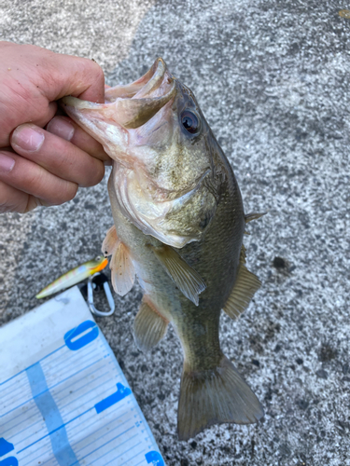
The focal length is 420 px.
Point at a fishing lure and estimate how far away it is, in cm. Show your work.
Pixel: (74, 276)
Endpoints: (35, 296), (106, 259)
Span in pixels = sqrt((106 - 35)^2 + (296 - 259)^2) = 80 px
Physical span ≈ 10.5 cm
Depth = focal length * physical span / span in pixels = 420 * 10.5 / 80 = 55.1 cm
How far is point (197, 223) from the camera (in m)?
0.358
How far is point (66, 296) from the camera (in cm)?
54.1
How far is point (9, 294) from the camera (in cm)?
55.8
